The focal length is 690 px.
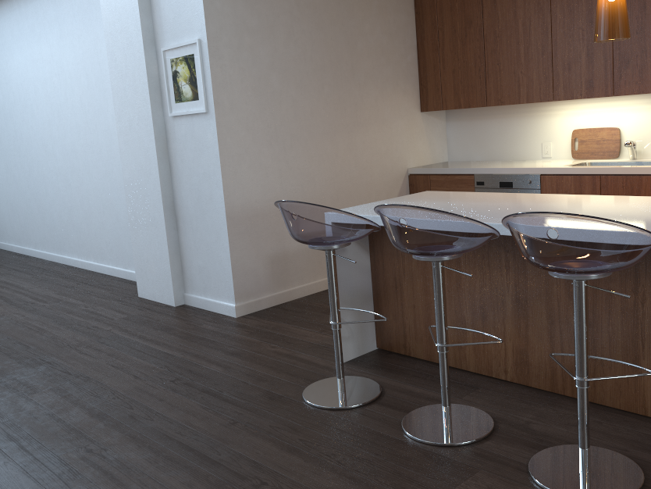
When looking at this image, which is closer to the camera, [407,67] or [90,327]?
[90,327]

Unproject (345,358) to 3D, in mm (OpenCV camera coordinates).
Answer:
(112, 648, 3942)

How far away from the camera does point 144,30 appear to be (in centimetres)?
511

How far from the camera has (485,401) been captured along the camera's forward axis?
3.29 meters

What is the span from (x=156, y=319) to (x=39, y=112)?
3639mm

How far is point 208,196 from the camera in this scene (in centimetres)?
503

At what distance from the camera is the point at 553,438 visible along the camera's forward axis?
2.88 meters

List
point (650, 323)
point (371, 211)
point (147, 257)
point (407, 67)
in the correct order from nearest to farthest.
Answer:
point (650, 323) < point (371, 211) < point (147, 257) < point (407, 67)

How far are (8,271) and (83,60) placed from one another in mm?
2588

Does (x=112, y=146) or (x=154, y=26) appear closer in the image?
(x=154, y=26)

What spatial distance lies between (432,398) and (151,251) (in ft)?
9.97

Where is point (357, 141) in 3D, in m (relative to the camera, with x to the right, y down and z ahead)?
(0.27, -0.86, 5.76)

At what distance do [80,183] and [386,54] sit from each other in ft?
11.2

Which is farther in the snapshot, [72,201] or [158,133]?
[72,201]

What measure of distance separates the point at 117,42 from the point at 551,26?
11.0 ft

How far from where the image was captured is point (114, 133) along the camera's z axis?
20.8 feet

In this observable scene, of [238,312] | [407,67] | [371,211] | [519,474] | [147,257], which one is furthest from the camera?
[407,67]

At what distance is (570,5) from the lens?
509cm

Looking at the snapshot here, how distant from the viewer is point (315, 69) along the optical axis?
5379mm

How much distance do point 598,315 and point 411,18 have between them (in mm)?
3847

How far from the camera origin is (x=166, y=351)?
439cm

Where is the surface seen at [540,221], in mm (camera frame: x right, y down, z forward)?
(707, -76, 2288)

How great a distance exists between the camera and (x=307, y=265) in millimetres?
5484
